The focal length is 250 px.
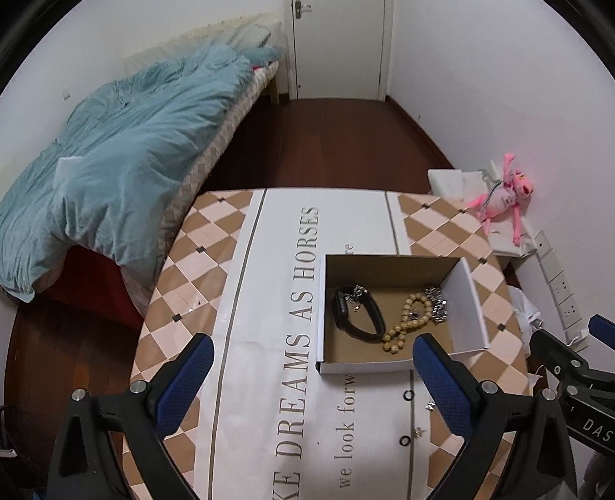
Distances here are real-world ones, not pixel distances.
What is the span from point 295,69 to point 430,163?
4.865 ft

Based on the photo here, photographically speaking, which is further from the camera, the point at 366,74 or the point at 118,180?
the point at 366,74

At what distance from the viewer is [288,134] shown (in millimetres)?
1551

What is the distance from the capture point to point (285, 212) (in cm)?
41.2

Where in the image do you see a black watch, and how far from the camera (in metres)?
[355,314], 0.294 metres

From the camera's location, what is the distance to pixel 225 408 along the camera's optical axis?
0.740 feet

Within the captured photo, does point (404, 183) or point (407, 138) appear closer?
point (404, 183)

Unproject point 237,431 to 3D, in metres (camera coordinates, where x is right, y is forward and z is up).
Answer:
(-0.079, 0.209, -0.198)

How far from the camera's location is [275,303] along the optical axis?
30.9 centimetres

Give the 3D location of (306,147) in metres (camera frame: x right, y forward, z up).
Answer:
(-0.010, 1.421, 0.632)

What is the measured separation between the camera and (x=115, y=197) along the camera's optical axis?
0.30 m

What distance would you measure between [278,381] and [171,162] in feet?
1.47

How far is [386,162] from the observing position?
130.8cm

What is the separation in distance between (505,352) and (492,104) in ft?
3.40

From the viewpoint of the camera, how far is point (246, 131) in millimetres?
1625

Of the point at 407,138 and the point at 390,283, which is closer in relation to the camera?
the point at 390,283

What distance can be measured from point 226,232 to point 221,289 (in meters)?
0.11

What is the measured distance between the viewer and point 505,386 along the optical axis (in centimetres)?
20.9
